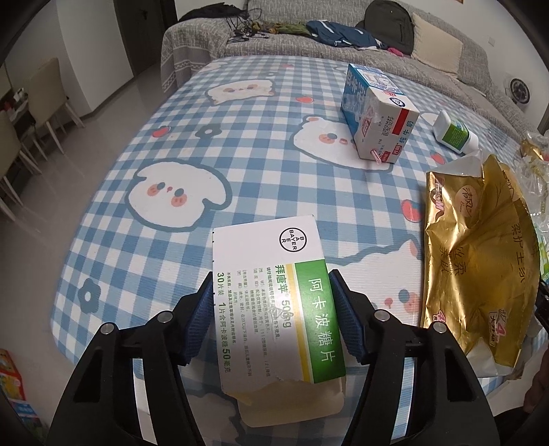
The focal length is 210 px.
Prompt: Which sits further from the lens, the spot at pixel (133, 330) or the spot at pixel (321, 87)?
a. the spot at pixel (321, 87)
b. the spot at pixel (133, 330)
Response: a.

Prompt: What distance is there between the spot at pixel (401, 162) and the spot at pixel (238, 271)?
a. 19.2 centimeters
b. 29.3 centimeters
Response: a.

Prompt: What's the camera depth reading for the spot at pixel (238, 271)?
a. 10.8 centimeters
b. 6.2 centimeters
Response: a.

